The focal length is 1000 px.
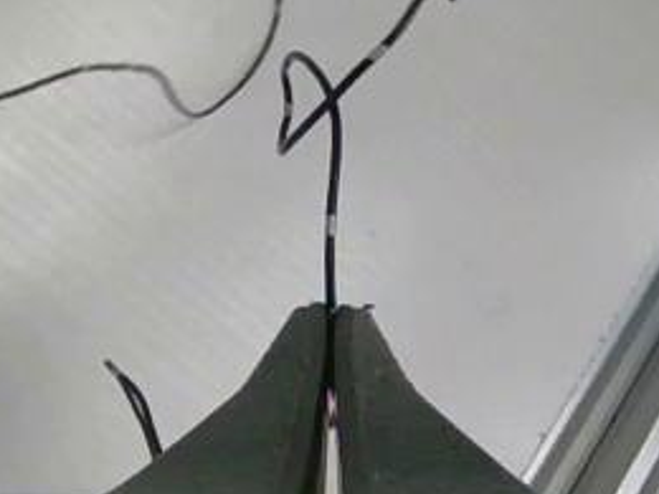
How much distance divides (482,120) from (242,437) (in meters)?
0.280

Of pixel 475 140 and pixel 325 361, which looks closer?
pixel 325 361

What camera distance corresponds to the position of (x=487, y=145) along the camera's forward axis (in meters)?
0.359

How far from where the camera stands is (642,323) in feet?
1.286

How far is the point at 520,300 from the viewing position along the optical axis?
1.194ft

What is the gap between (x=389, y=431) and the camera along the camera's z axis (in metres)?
0.095

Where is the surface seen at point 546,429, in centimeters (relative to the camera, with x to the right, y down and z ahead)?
(8.0, 6.7, 36.8)

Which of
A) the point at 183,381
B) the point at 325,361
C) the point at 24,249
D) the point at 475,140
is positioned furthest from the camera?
the point at 475,140

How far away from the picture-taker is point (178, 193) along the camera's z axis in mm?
306

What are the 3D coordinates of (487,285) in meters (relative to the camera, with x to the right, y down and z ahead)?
(0.057, 0.013, 0.358)

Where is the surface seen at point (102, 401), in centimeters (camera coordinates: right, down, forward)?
(-6.7, 4.5, 29.4)

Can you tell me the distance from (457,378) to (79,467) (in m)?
0.133

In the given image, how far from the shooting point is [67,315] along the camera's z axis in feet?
0.952

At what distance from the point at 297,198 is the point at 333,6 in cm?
6.7

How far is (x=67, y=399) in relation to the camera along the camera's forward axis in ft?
0.950

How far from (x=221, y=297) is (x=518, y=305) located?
4.53 inches

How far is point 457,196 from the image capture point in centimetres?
35.3

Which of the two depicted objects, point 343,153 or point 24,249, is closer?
point 24,249

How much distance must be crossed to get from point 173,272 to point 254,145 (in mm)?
48

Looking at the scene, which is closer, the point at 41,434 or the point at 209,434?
the point at 209,434

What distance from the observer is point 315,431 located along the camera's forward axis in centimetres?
9.7

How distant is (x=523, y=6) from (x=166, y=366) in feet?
0.613

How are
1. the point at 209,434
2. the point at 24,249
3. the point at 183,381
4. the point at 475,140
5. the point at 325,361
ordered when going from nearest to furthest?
1. the point at 209,434
2. the point at 325,361
3. the point at 24,249
4. the point at 183,381
5. the point at 475,140
